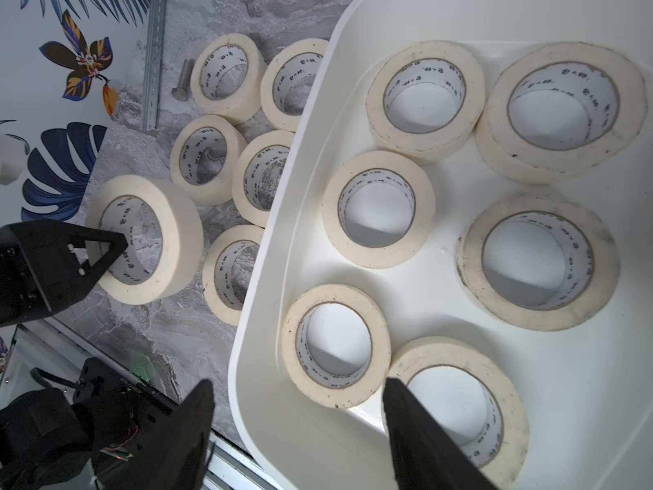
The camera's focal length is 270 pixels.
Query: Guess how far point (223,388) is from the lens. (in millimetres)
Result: ~346 mm
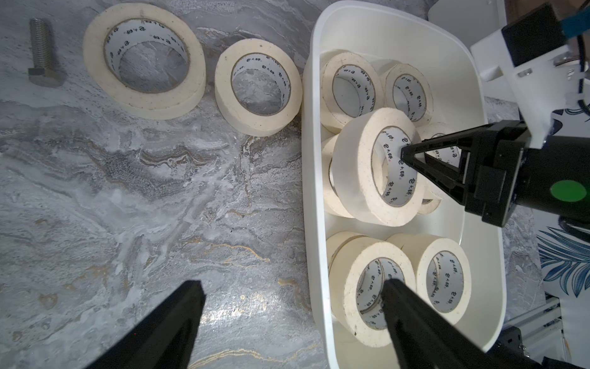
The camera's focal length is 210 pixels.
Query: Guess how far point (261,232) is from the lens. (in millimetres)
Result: ~295 mm
